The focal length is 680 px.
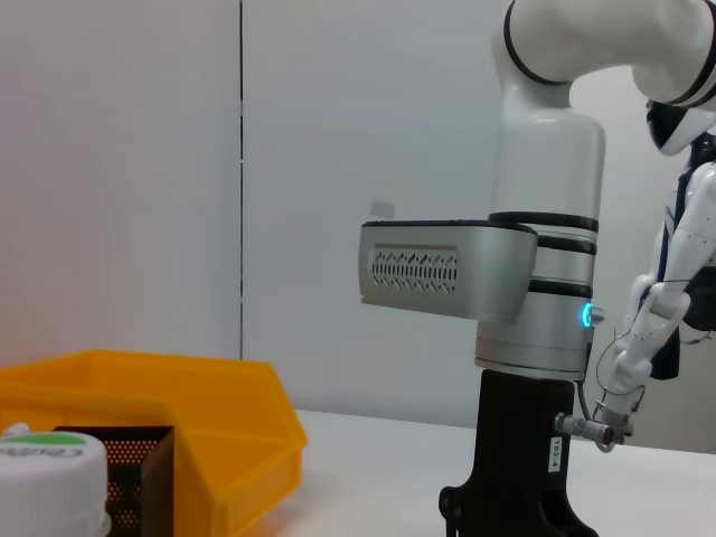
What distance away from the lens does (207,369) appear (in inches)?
22.56

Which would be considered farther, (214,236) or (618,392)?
(618,392)

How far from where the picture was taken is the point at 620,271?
91.82 inches

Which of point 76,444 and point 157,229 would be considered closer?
point 76,444

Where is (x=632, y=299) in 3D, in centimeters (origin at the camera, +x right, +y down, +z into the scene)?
(80.2, 7.8, 195.4)

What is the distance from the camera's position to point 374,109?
856 mm

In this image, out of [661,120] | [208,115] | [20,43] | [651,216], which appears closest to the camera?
[20,43]

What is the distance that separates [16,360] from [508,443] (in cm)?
40.8

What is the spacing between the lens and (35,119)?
0.578 meters

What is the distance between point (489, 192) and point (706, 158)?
1265 millimetres

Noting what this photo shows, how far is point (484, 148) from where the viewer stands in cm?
82.5

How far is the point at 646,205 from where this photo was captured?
2.296 metres

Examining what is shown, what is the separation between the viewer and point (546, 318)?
1.251 feet

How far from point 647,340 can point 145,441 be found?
160.2cm

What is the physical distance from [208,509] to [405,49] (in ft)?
2.007

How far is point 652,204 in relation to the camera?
2.291m

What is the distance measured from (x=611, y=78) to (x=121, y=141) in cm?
202.7

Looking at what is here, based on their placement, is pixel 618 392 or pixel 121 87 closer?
pixel 121 87

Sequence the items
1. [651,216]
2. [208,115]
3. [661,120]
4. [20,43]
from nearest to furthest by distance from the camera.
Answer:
[20,43]
[208,115]
[661,120]
[651,216]

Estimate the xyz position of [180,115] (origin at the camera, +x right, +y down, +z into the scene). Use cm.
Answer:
(-19.3, -17.8, 77.9)

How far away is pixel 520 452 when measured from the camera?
0.383 m

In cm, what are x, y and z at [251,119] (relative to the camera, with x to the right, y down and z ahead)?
(-13.1, -20.1, 89.9)

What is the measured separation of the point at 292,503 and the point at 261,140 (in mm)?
491
